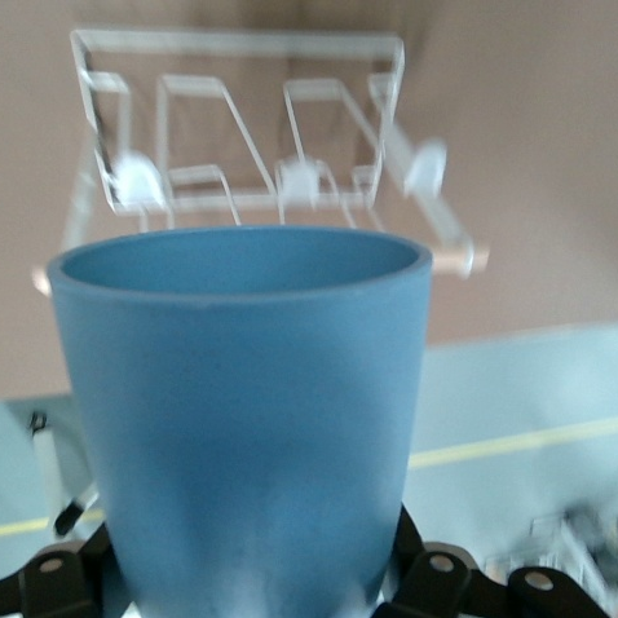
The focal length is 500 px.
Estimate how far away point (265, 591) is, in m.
0.10
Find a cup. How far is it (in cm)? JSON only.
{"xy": [242, 414], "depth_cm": 9.0}
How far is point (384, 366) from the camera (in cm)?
9.8
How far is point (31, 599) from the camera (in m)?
0.10
